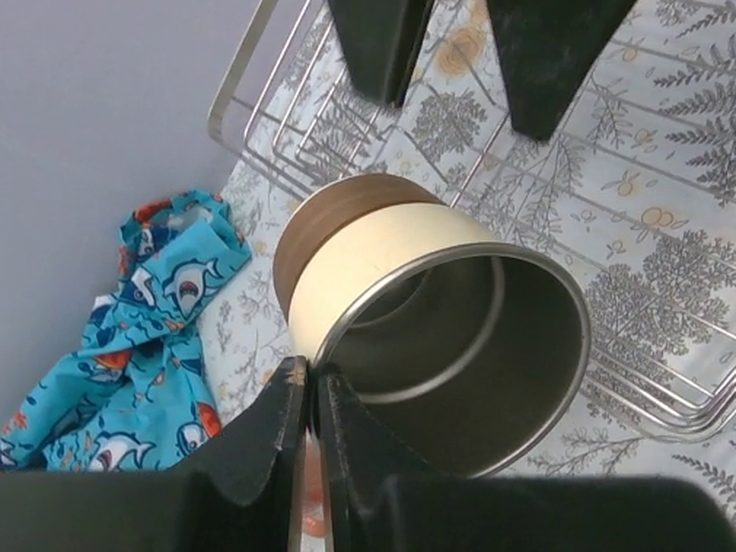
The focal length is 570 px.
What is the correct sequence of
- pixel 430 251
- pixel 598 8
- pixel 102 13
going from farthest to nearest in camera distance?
pixel 102 13 → pixel 598 8 → pixel 430 251

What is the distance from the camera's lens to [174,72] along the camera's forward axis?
1.767ft

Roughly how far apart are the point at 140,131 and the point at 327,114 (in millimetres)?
184

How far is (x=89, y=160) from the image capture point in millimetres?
531

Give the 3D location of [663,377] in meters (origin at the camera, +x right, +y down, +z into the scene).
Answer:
(0.168, 0.058, 0.336)

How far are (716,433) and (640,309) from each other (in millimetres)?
77

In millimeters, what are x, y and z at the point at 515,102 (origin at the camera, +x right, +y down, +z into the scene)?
(51, -60, 207)

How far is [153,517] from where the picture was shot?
3.4 cm

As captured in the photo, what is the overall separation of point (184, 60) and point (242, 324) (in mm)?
258

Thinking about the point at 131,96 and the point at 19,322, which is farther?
the point at 19,322

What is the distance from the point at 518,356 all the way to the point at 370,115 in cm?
36.7

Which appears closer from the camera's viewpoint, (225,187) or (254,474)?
(254,474)

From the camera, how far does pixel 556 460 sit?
0.360 m

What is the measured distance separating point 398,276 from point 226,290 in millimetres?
465

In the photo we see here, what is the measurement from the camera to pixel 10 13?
43.0 centimetres

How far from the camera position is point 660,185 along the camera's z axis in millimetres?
357

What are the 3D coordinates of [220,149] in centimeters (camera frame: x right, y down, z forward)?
(-15.8, -13.6, 60.9)

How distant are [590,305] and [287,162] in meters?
0.306

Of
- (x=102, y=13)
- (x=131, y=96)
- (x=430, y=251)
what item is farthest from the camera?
(x=131, y=96)

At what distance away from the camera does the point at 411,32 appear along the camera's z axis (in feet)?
0.434

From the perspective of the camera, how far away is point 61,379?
21.98 inches

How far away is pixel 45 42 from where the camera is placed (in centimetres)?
45.7

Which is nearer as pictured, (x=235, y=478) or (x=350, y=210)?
(x=235, y=478)
